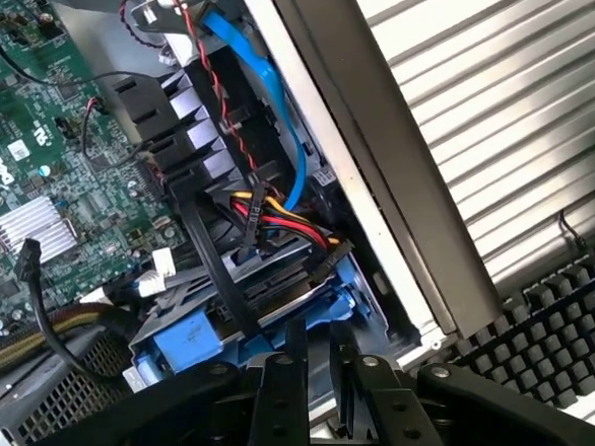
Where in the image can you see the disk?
(310, 303)

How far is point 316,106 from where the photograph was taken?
0.175m

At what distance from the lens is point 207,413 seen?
0.308ft

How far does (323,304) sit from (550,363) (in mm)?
270

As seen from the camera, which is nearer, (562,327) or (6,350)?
(6,350)

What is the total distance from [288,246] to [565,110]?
1.098 ft

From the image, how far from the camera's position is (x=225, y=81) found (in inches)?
9.21

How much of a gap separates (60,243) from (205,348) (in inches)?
7.05

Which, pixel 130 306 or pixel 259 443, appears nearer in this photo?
pixel 259 443

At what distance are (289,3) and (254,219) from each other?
0.316 ft

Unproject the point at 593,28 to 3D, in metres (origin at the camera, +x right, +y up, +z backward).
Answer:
(0.284, 0.187, -0.385)

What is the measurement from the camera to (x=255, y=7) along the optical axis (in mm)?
168

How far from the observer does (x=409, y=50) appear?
358 mm

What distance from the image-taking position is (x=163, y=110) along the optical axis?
23.7 centimetres

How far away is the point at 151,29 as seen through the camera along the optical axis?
0.605 ft

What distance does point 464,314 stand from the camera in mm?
192

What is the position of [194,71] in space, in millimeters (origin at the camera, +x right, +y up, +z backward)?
(-60, 89, -231)

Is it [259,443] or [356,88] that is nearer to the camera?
[259,443]
